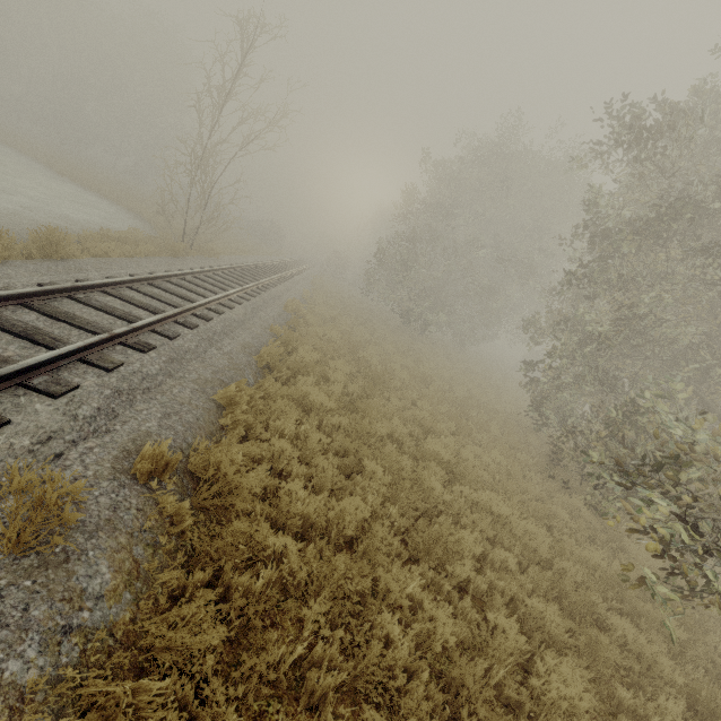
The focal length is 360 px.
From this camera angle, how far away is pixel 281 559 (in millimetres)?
4227

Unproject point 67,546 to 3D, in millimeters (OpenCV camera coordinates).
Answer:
(-2408, 1527, 2972)

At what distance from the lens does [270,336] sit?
10.8 m

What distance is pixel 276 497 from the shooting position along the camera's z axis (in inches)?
196

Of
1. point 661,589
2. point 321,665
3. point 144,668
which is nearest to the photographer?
point 144,668

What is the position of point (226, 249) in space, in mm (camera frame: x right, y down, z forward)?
(-9532, -7933, 25768)

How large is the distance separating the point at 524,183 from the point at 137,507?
88.8 feet

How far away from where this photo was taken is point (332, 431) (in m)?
7.64

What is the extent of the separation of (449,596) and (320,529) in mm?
2037

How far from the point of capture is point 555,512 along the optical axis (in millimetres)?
8725

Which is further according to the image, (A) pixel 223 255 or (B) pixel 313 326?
(A) pixel 223 255

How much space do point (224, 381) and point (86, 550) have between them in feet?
13.1

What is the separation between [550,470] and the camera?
10436 millimetres

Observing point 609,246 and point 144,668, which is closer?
point 144,668

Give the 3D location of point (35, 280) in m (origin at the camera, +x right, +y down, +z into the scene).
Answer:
(-6.15, -1.51, 6.85)

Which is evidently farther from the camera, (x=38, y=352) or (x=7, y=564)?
(x=38, y=352)

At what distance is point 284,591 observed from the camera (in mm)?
4075

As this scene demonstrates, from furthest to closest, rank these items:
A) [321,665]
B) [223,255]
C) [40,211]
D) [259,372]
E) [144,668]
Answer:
[223,255] → [40,211] → [259,372] → [321,665] → [144,668]

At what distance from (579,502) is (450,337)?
100 feet

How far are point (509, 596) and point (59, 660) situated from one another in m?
5.23
